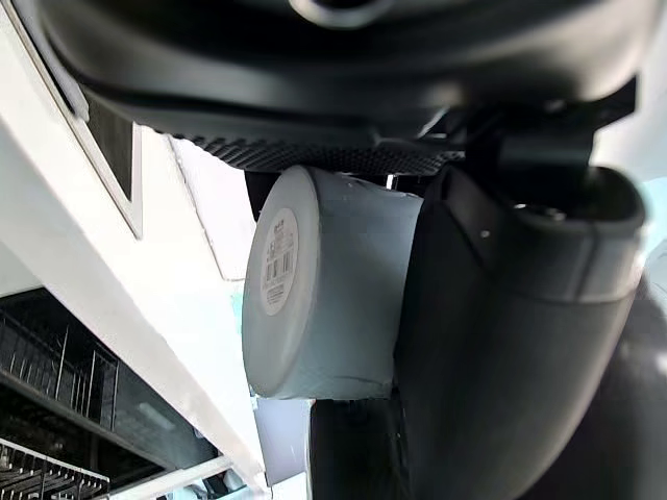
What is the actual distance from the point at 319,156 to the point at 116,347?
26.9 cm

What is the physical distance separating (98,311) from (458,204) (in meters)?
0.268

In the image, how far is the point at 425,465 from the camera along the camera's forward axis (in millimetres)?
61

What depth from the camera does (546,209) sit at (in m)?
0.048

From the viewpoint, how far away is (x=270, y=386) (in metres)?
0.075

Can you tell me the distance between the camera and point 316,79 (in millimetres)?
44

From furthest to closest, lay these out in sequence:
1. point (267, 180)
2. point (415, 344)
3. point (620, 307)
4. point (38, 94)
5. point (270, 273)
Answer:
point (38, 94) → point (267, 180) → point (270, 273) → point (415, 344) → point (620, 307)

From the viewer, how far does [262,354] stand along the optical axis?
8.4 cm

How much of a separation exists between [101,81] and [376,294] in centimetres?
6.1

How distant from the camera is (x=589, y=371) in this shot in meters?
0.046

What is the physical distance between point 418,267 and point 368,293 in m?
0.013

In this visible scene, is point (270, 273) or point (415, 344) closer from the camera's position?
point (415, 344)

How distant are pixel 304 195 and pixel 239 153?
2.4 centimetres

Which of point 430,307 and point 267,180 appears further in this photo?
point 267,180

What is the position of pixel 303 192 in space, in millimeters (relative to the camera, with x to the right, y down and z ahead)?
(-11, -18, 74)

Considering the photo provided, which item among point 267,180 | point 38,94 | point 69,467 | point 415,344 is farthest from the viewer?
point 69,467

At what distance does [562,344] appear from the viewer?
45 mm

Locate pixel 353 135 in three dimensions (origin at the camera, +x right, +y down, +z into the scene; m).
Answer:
(0.001, -0.023, 0.055)

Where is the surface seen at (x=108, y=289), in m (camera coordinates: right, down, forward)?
(-0.167, 0.016, 0.216)

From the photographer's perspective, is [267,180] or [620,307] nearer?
[620,307]

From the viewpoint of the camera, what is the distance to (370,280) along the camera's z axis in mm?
70

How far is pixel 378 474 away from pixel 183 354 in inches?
11.74

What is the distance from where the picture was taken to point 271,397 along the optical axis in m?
0.075
